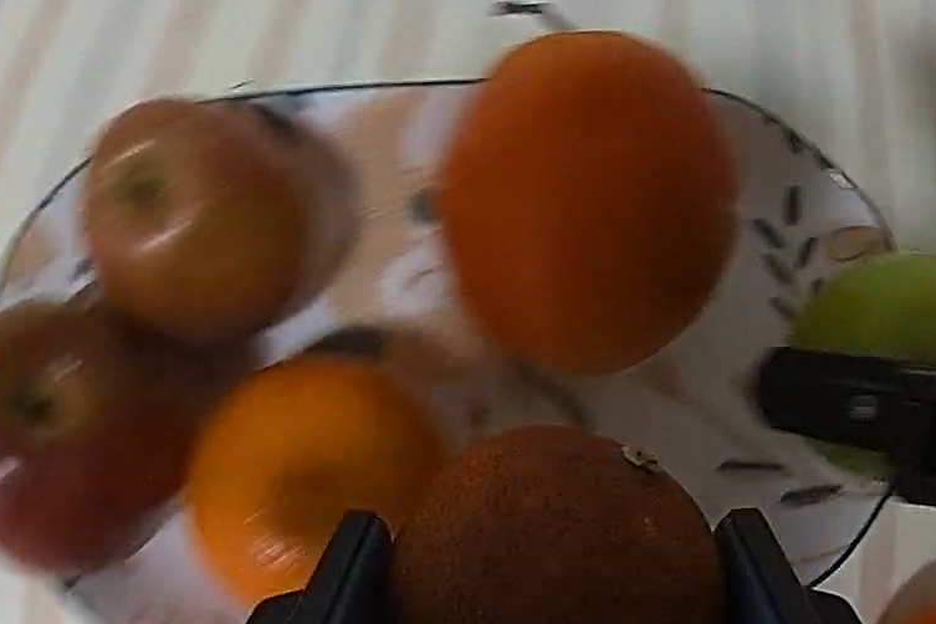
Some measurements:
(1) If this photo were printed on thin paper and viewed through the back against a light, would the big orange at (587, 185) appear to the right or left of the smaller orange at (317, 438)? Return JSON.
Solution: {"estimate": "left"}
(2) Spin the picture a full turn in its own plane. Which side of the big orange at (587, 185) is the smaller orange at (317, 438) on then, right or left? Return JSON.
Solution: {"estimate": "left"}
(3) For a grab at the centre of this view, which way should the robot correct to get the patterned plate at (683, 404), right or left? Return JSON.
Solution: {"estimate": "right"}
